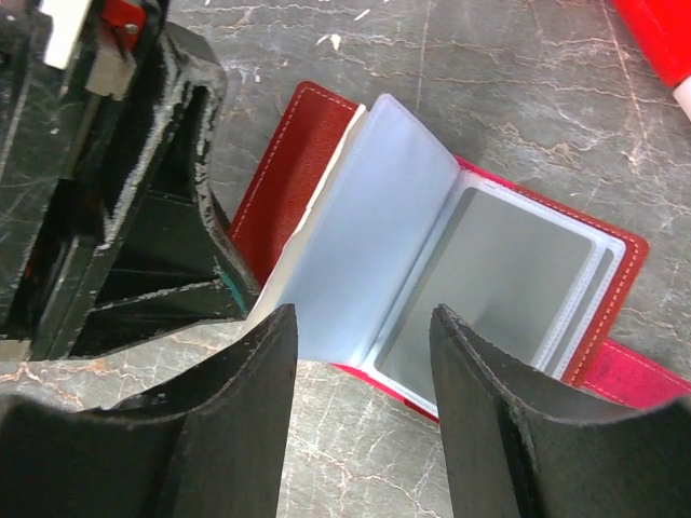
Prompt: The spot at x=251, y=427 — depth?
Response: around 8.9 cm

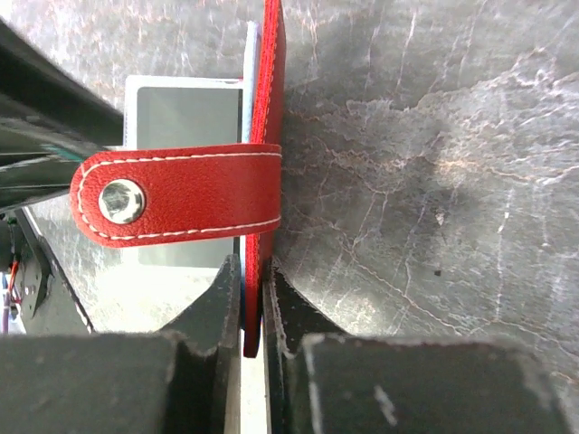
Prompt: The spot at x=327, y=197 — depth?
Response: around 17.3 cm

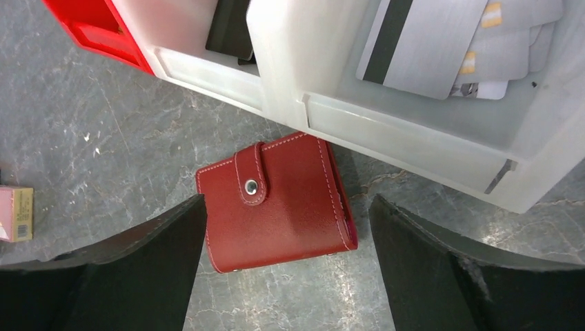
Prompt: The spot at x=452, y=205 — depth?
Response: around 16.1 cm

